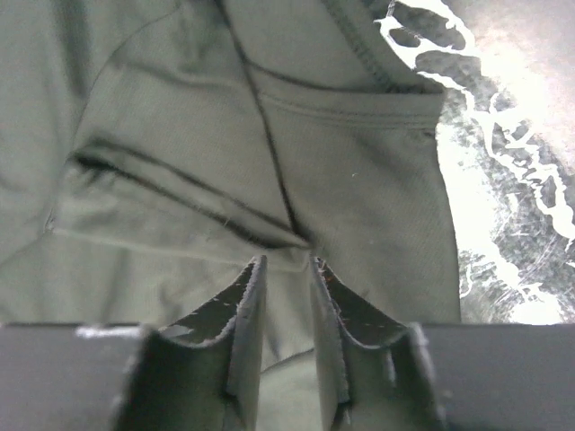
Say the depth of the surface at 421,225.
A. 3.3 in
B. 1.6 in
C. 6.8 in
C. 6.8 in
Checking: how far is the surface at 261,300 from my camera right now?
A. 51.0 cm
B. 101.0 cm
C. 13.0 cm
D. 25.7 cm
C. 13.0 cm
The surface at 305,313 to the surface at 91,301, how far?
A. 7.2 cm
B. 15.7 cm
B. 15.7 cm
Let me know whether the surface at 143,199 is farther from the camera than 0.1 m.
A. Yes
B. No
A. Yes
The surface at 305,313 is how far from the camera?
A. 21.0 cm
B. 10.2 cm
A. 21.0 cm
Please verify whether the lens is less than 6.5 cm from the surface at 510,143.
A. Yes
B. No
B. No
